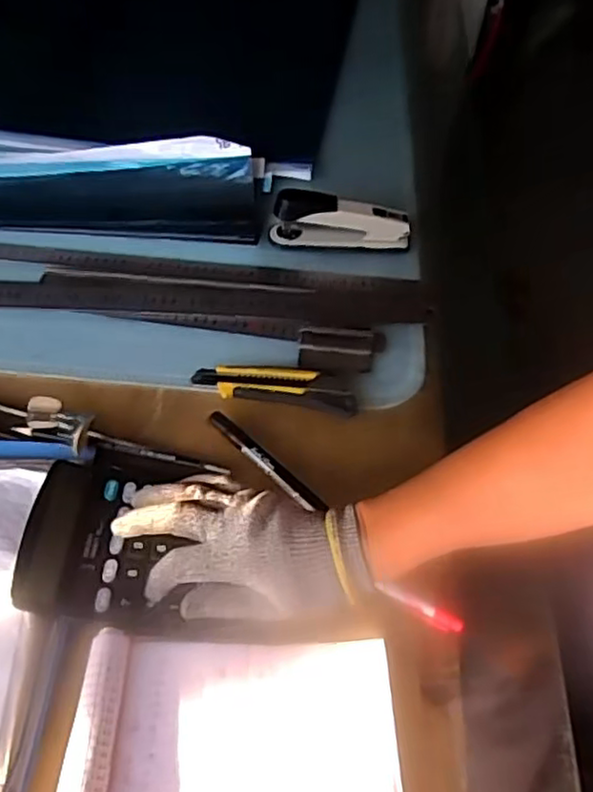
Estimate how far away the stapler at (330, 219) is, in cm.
71.1
